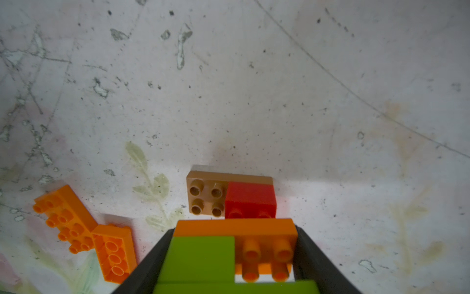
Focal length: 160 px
Numbering them 1 and 2 from the right in this photo, which gets number 1, the green brick seen at 199,259 or the orange brick seen at 67,213?
Answer: the green brick
Would pushing the green brick seen at 199,259 toward the orange brick seen at 67,213 send it rightward in this image?
Answer: no
Would the green brick seen at 199,259 lead if the orange brick seen at 67,213 and the green brick seen at 199,259 got reeled in toward the camera together?
Answer: yes
